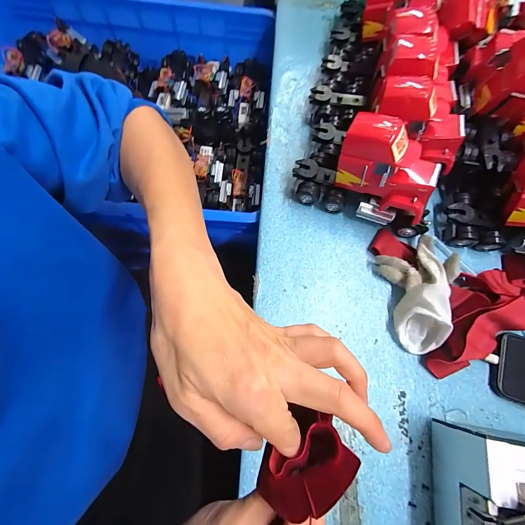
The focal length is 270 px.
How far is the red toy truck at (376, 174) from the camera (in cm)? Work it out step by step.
Opposite edges: (296, 161), (423, 214)
Real size ≈ 17.5 cm
Apparent size = √((423 - 296)² + (214 - 161)²) = 138 px
Distance = focal length · real size / apparent size = 270 · 17.5 / 138 = 34.2 cm
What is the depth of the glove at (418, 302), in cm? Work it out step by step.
Opposite edges: (423, 235), (422, 354)
Real size ≈ 15.0 cm
Apparent size = √((423 - 422)² + (354 - 235)²) = 119 px
Distance = focal length · real size / apparent size = 270 · 15.0 / 119 = 34.0 cm
